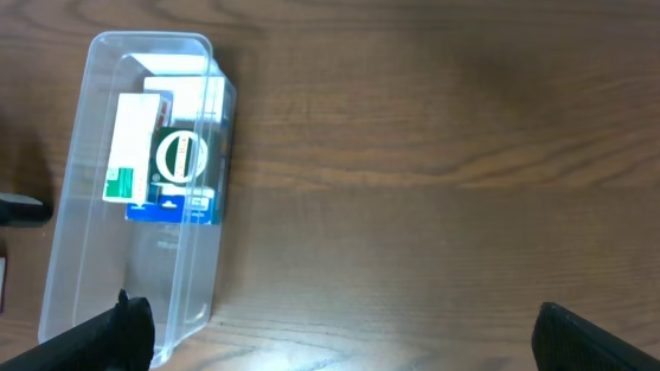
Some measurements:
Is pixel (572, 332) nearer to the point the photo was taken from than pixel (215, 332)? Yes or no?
yes
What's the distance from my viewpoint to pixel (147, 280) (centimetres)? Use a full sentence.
Looking through the camera, pixel (147, 280) is about 46 centimeters away.
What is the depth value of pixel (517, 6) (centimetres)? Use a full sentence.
From the viewpoint of this photo, pixel (517, 6) is 44 centimeters away.
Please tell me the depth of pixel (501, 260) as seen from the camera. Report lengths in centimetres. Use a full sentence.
The scene depth at pixel (501, 260) is 40 centimeters.
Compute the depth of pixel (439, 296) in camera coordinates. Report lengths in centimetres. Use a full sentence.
The distance from the camera to pixel (439, 296) comes out to 41 centimeters.
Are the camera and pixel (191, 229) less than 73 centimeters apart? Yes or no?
yes
